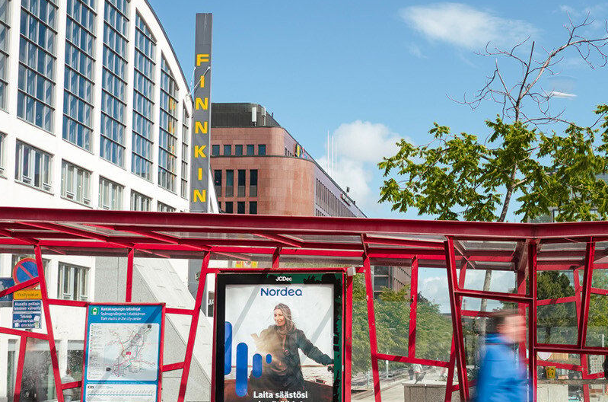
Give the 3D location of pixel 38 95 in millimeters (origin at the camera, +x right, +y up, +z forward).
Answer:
(-12267, 4828, 46310)

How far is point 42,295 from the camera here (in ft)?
33.6

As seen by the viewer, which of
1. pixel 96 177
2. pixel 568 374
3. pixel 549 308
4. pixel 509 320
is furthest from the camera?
pixel 96 177

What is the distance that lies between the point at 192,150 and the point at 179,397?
47369 millimetres

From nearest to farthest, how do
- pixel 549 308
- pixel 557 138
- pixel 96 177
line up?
pixel 549 308 → pixel 557 138 → pixel 96 177

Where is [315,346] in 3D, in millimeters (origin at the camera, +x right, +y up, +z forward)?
(123, -1486, 9345)

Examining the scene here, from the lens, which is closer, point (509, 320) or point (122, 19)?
point (509, 320)

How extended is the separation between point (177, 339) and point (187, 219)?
21.7 metres

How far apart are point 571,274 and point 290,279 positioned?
4.11 meters

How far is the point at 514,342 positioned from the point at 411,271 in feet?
10.9

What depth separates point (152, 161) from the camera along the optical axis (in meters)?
61.2

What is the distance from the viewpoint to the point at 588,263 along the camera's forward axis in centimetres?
913

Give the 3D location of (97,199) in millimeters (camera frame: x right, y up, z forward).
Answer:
(-10996, -29, 52418)

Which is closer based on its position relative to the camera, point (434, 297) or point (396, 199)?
point (434, 297)

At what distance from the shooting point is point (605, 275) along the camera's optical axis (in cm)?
1143

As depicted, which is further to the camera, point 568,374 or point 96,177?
point 96,177

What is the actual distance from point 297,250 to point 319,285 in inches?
36.8

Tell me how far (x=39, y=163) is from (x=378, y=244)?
3909 centimetres

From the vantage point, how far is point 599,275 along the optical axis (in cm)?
1146

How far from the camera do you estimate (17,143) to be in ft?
144

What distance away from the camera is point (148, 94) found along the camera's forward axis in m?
60.2

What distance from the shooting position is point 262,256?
34.0 feet

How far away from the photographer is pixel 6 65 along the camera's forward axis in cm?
4336
